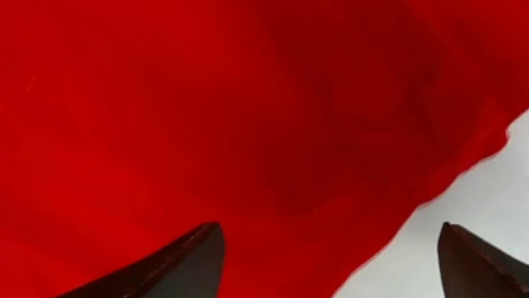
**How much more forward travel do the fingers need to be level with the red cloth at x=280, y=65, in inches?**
2.0 inches.

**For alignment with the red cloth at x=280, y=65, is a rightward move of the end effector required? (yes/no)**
No.

